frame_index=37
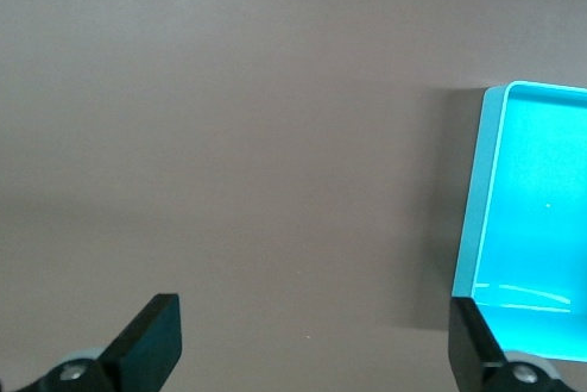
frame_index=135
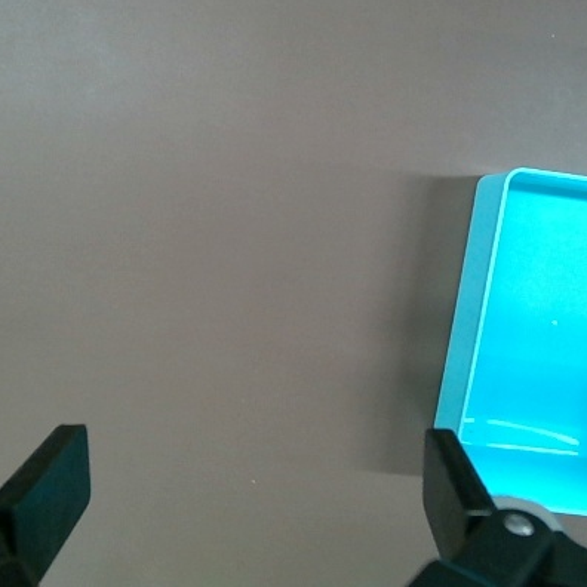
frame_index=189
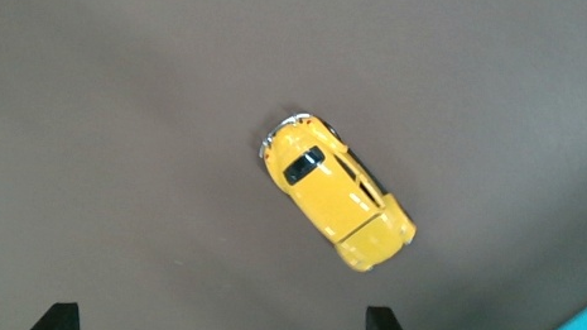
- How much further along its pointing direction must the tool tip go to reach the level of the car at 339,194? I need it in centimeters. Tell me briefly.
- Estimated 10.3 cm.
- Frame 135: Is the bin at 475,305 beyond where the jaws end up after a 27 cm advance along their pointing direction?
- Yes
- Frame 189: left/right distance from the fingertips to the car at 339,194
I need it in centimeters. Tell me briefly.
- 5.5 cm to the right, more or less.
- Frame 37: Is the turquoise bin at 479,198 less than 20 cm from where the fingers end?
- No
